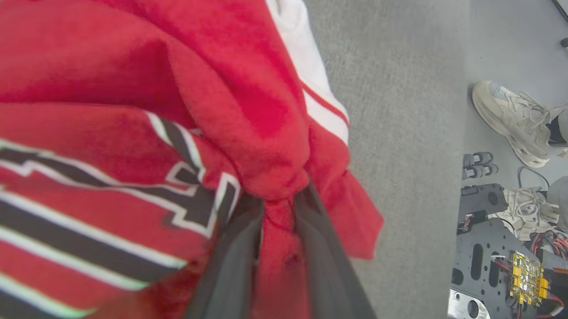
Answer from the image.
which is nearer, pixel (429, 272) or pixel (449, 60) -> That's pixel (429, 272).
Find the distance between pixel (428, 60) and the camera. (Unit: inches) -> Roughly 6.2 in.
How far away does pixel (406, 183) sit from the point where this was shot (inches)? -> That's 5.5 in.
How do pixel (365, 275) and pixel (401, 35) compare, which is closer to the camera? -> Pixel (365, 275) sits closer.
Need depth of pixel (399, 299) from the camera. (Unit: inches) -> About 5.0 in.
dist pixel (449, 60) to pixel (401, 35) (inches)? -> roughly 1.8 in
